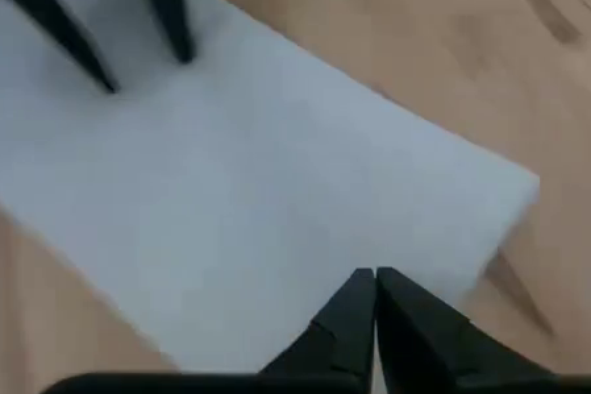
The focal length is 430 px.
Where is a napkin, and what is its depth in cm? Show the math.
Location: (237, 198)
Edge pixels: (109, 301), (268, 28)
Span in pixels = √((268 - 109)² + (301 - 28)²) = 316 px
True span ≈ 12.1 cm
Distance = focal length × true span / span in pixels = 430 × 12.1 / 316 = 16.5 cm
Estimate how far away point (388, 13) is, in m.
0.174
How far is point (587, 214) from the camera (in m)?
0.143
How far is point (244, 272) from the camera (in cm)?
14.4
